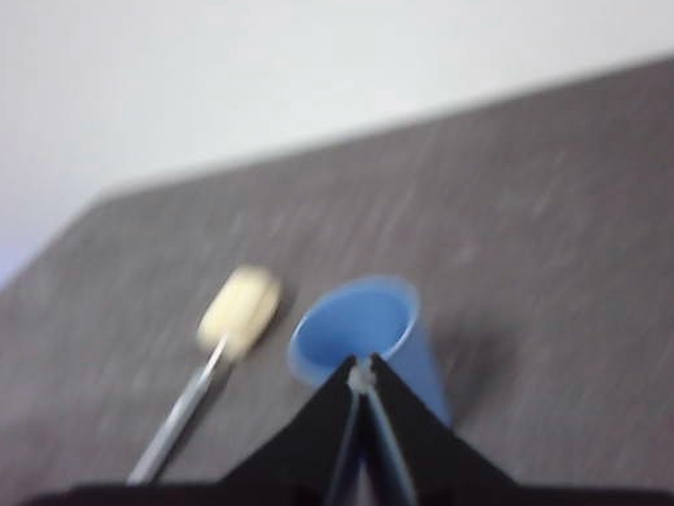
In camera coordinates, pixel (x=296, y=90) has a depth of 85.6 centimetres.
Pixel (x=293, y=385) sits 50.7 centimetres from the camera.
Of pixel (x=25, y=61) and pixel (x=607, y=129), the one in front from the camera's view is pixel (x=607, y=129).
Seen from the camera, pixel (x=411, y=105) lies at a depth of 81.8 centimetres.
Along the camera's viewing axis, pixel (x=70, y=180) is 110.4 centimetres out.
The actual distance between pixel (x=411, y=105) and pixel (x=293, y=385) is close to 46.6 centimetres.
